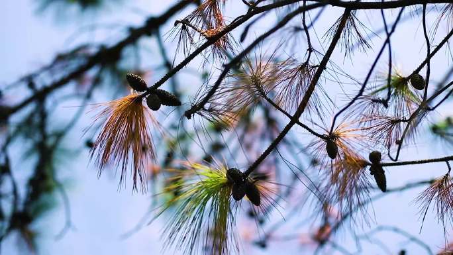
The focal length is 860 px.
the pine cone @ column 379, row 176 depth from viewpoint:
1.54 meters
pixel column 347, row 185 depth from viewpoint:
1.65 meters
pixel column 336, row 179 → the pine cone @ column 379, row 176 length:
0.14 meters
